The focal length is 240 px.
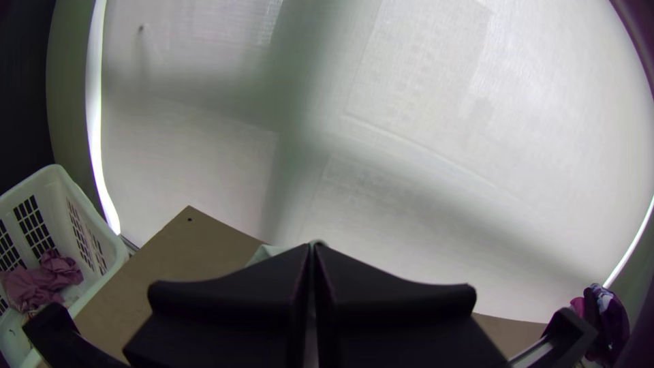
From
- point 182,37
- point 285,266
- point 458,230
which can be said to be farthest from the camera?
point 458,230

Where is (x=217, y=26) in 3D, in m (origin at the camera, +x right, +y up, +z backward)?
(-0.130, 0.228, -0.254)

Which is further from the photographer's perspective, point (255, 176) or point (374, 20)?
point (255, 176)

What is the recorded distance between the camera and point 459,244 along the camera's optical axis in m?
0.34

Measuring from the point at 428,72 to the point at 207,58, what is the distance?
11.86 inches

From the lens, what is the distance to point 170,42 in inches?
10.78

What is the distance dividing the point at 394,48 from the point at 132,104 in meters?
0.47

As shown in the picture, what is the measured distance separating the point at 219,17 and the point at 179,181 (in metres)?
0.30

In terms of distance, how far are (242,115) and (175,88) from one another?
137mm

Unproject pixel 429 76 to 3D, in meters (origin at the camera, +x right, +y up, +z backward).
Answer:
(0.146, 0.137, -0.238)

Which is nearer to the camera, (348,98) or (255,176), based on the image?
(348,98)

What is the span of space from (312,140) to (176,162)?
260 millimetres

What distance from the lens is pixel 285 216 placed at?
386mm

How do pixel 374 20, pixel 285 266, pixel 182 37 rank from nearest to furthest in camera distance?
pixel 285 266 < pixel 374 20 < pixel 182 37

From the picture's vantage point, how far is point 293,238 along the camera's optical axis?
1.324 feet

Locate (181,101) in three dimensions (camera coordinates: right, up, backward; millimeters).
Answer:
(-209, 141, -321)

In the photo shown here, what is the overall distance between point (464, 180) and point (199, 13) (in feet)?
1.51

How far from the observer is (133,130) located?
1.223 feet

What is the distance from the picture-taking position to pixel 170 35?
26.8cm

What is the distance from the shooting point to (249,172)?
36.0 cm

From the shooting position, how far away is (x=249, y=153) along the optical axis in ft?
1.13

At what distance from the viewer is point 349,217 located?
1.182 feet

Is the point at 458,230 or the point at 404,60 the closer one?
the point at 404,60
